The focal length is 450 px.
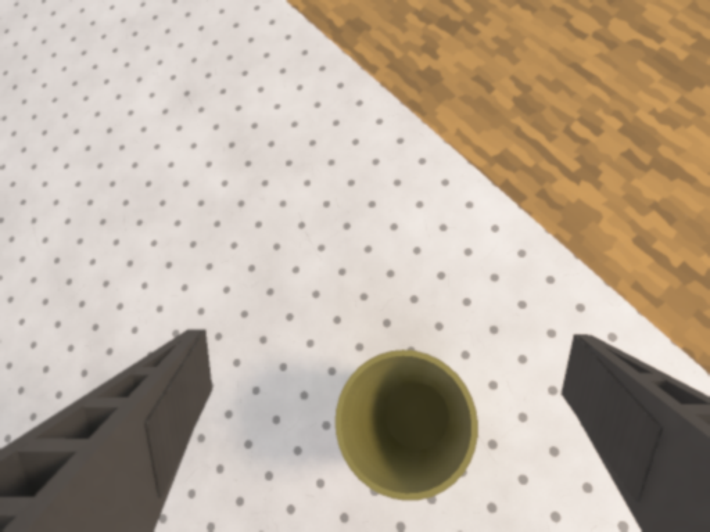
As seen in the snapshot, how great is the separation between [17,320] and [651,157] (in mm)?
1454

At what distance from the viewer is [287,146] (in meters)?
0.374

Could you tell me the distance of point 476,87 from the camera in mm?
1425

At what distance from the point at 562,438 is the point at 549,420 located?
12 millimetres

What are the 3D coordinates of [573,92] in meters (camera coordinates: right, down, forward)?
(0.654, -0.521, 1.356)

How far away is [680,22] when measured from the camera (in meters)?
1.351

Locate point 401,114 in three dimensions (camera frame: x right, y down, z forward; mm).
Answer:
(37, -121, 361)

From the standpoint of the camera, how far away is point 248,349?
331mm

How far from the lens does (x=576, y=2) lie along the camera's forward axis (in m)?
1.440

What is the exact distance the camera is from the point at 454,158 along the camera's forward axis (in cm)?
34.1

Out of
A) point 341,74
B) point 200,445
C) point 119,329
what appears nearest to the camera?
point 200,445

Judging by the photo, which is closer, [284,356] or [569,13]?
[284,356]

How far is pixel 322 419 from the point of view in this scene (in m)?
0.307

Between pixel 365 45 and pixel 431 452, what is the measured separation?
1.552 meters

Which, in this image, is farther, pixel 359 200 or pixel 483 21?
pixel 483 21

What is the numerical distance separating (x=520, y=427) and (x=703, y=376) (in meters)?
0.111

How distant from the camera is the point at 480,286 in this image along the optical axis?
31.1cm
